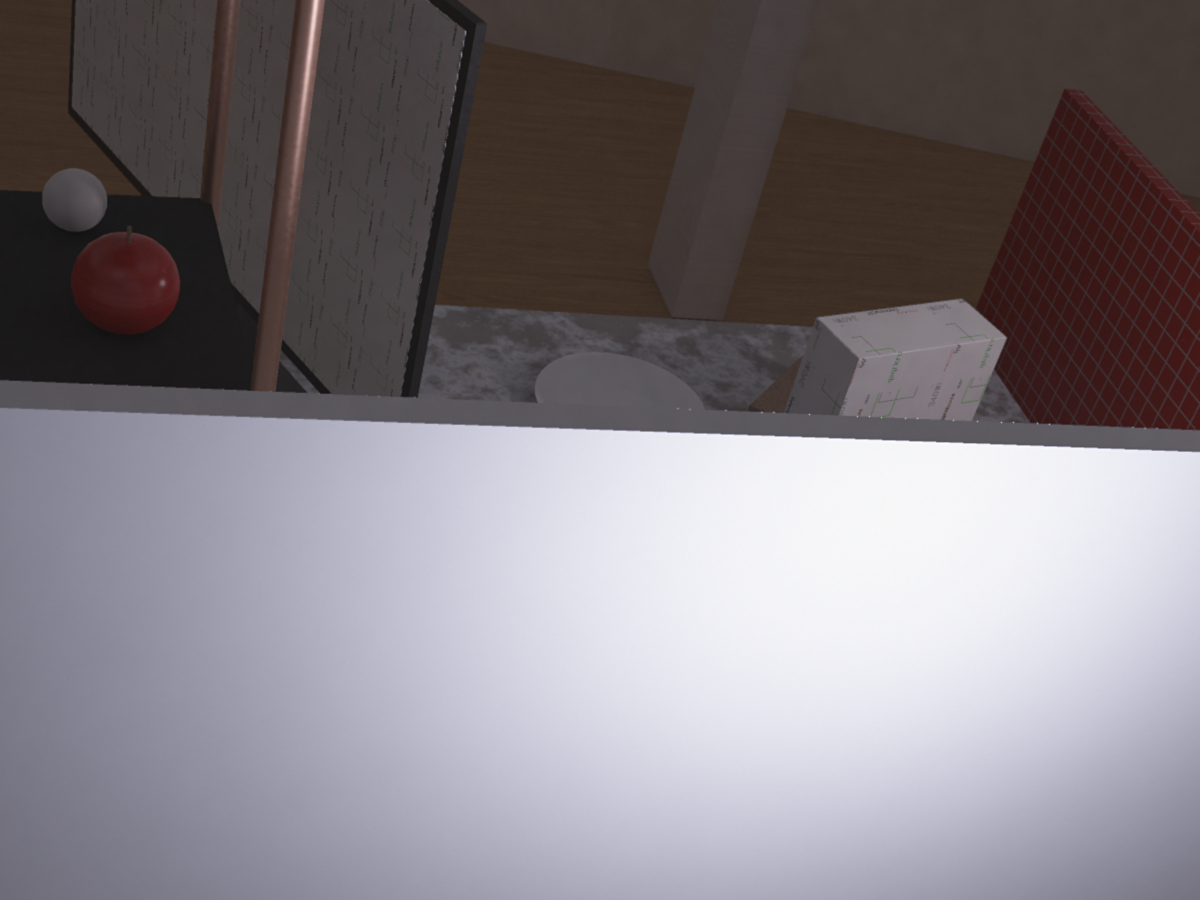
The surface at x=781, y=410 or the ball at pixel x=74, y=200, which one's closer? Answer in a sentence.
Of the two, the ball at pixel x=74, y=200 and the surface at x=781, y=410, the one nearest the camera is the ball at pixel x=74, y=200.
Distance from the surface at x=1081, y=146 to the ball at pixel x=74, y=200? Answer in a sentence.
The 3D distance between the ball at pixel x=74, y=200 and the surface at x=1081, y=146 comes to 3.3 feet.
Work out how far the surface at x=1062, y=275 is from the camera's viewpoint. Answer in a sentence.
The surface at x=1062, y=275 lies at roughly 5.5 feet from the camera.
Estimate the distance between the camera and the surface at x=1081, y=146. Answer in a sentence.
Relative to the camera, the surface at x=1081, y=146 sits at a depth of 5.4 feet.
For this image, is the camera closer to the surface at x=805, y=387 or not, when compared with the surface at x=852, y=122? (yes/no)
Yes.
